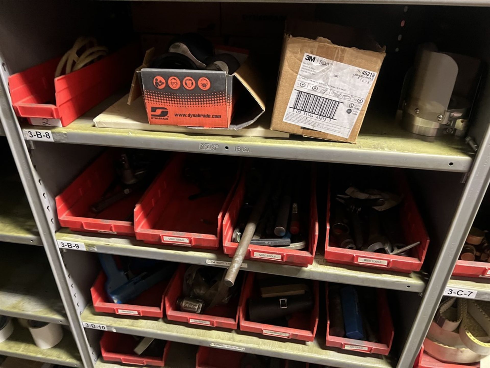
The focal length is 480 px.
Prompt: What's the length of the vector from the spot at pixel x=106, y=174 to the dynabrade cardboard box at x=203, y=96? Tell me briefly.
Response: Looks like 51.0 cm.

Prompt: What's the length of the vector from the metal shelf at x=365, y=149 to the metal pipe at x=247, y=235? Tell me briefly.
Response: Looks like 31.5 cm.

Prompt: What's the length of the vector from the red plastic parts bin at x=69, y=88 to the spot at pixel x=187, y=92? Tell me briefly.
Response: Looks like 26.9 cm.

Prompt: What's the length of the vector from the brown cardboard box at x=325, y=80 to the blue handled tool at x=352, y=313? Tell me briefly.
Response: Looks like 65.1 cm.

